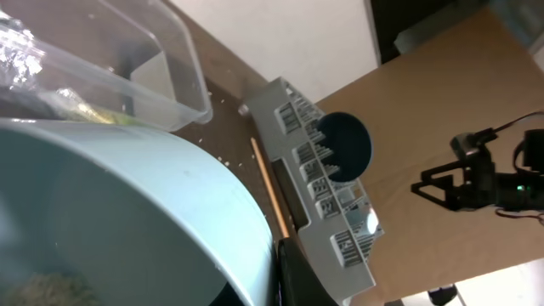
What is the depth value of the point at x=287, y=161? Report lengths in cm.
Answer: ~57.5 cm.
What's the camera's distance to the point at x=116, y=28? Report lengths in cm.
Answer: ~26.8 cm.
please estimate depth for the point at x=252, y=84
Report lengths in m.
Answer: ~0.744 m.
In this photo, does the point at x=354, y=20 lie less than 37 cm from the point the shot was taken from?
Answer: No.
